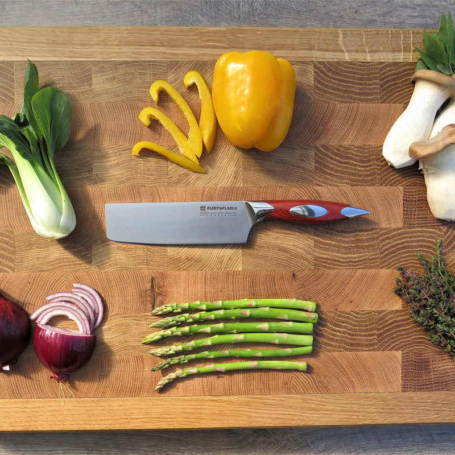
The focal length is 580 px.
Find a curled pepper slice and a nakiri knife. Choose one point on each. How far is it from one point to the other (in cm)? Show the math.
Curled pepper slice: at (205, 108), depth ≈ 66.6 cm
Nakiri knife: at (212, 218), depth ≈ 65.8 cm
Offset across the image ≈ 12.6 cm
Depth offset = 66.6 − 65.8 = 0.8 cm
Distance = √(offset across the image² + depth offset²) = √(12.6² + 0.8²) = 12.6 cm
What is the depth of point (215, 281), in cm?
67.1
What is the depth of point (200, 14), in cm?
71.2
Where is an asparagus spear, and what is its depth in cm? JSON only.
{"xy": [232, 329], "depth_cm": 65.9}
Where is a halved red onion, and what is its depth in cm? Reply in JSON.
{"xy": [62, 350], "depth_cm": 63.1}
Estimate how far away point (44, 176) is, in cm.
64.5
